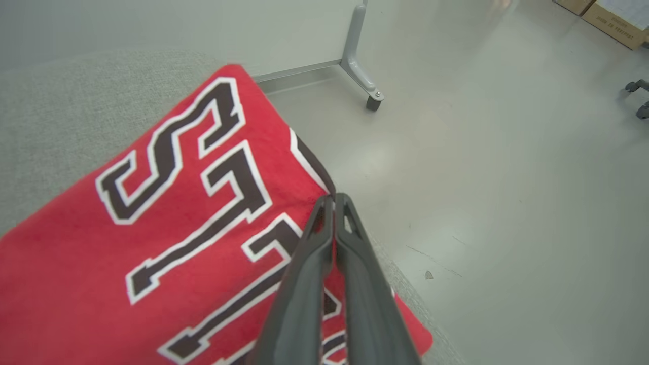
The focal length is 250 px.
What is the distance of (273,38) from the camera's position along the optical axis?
0.634 metres

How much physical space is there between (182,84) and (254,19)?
0.451 metres

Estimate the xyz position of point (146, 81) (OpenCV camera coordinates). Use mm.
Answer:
(-159, -90, 221)

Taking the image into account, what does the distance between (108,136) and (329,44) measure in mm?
689

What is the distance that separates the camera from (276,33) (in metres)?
0.628

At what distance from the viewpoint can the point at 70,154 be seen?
161 millimetres

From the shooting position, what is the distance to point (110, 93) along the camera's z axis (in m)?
0.203

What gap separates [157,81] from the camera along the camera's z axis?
0.224 m

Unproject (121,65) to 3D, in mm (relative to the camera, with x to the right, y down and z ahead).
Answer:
(-192, -110, 229)

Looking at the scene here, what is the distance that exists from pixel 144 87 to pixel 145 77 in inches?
0.68

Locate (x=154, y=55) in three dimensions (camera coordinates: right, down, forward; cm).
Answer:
(-17.3, -12.9, 25.0)

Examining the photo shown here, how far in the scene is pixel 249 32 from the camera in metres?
0.589

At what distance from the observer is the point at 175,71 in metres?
0.238

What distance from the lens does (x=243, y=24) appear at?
0.568 metres

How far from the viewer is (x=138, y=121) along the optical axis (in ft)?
0.622
